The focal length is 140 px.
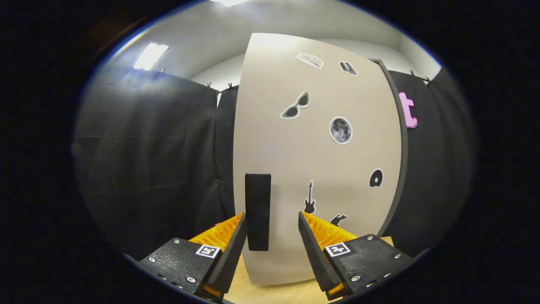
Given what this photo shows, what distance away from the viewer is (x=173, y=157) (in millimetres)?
787

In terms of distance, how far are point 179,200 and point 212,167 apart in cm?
44.0

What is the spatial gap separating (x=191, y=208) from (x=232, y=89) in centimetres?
137.3

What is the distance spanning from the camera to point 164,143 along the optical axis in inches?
28.64

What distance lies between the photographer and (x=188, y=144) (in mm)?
928

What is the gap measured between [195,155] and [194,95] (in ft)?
2.172

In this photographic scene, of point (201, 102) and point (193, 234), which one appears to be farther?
point (201, 102)

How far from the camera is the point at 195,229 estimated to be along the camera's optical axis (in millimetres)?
803

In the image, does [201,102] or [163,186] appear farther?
[201,102]

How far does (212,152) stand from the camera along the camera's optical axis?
113.7 cm

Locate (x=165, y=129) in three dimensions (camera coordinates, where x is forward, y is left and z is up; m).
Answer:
(0.736, 0.768, 0.224)

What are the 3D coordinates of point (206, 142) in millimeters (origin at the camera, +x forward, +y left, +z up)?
(1101, 588, 155)

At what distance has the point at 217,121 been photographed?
1.233 m

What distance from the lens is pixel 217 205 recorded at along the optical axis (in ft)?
3.305

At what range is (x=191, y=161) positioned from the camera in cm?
93.3

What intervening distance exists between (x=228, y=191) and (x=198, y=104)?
3.090 ft

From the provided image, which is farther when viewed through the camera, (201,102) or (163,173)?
(201,102)

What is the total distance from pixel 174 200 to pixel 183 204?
8.8 cm

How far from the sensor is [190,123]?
3.171 ft

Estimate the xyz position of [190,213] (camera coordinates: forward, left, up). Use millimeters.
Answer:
(826, 629, -479)

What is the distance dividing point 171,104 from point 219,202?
3.245 ft
